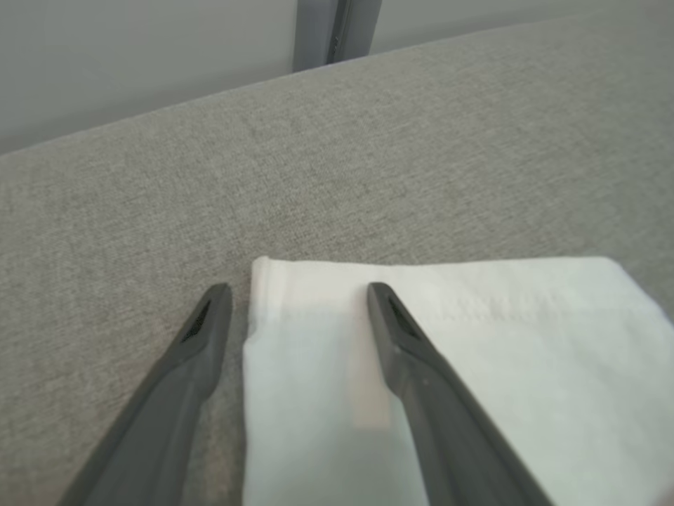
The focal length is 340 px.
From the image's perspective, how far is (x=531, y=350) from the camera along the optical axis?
10.8 cm

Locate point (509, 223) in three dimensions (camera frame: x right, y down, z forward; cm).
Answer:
(6.0, -1.0, 12.6)

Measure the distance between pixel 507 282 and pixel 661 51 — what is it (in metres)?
0.230

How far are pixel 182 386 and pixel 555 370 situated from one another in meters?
0.106

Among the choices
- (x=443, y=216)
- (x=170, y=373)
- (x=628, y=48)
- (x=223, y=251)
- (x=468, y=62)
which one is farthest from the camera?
(x=628, y=48)

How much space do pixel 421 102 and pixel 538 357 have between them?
4.15 inches

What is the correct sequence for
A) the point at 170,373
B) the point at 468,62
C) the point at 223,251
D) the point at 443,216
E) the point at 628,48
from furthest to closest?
the point at 628,48 > the point at 468,62 > the point at 443,216 > the point at 223,251 > the point at 170,373

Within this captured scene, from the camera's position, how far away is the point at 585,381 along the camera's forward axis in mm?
107

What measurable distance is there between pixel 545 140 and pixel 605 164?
28 millimetres

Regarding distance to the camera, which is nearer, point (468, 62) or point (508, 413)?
point (508, 413)

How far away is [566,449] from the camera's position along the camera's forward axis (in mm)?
96

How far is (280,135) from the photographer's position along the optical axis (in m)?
0.122

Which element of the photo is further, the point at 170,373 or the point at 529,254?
the point at 529,254

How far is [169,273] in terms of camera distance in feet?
0.297

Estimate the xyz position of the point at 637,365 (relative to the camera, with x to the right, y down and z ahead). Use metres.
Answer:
(0.096, 0.036, 0.112)

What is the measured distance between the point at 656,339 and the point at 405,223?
3.63 inches

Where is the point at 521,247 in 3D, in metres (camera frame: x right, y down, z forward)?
(0.063, -0.002, 0.123)

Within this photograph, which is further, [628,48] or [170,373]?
[628,48]

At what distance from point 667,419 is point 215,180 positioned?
0.157m

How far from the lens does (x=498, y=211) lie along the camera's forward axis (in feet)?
0.416

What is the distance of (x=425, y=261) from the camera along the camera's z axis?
0.371ft

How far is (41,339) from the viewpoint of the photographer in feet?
0.242

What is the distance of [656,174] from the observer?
157 millimetres
